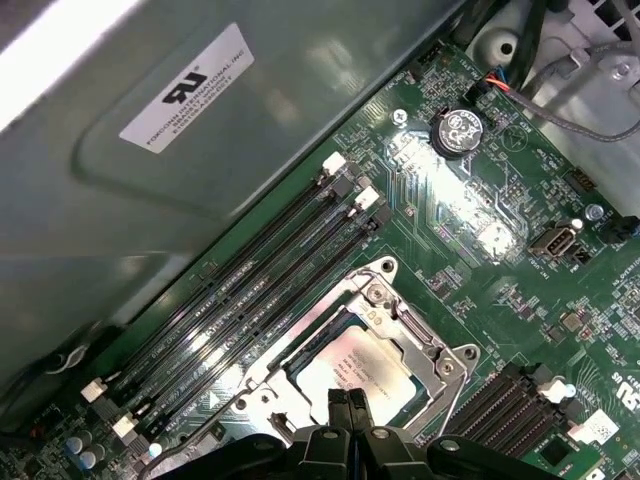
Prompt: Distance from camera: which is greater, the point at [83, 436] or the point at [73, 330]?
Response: the point at [83, 436]

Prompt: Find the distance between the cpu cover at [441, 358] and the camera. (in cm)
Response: around 17.8 centimeters

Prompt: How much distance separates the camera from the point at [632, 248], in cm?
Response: around 18.3 centimeters

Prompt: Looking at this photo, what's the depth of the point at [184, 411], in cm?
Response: around 18.5 centimeters

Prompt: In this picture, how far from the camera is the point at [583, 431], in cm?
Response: around 16.2 centimeters

